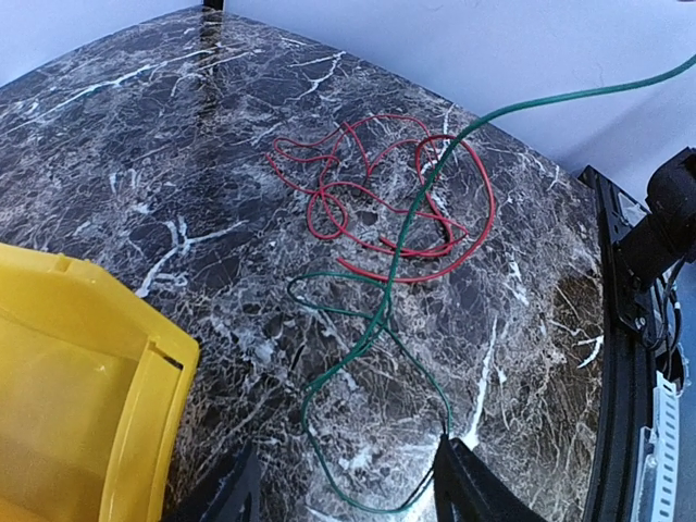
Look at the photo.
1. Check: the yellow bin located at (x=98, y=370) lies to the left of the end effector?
yep
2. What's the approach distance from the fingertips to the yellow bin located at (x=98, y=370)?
6.7 cm
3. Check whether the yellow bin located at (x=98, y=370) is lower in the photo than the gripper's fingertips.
nope
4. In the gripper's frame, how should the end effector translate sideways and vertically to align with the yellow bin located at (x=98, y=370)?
13.4 cm to the left / 3.5 cm down
